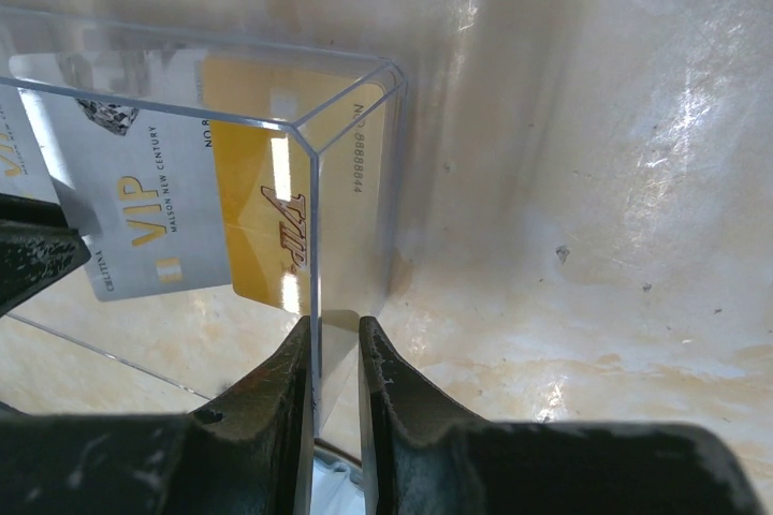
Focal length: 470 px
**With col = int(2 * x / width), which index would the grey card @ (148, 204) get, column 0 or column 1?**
Column 0.

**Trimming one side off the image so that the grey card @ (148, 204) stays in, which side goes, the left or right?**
Right.

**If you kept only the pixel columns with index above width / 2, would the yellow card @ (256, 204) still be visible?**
No.

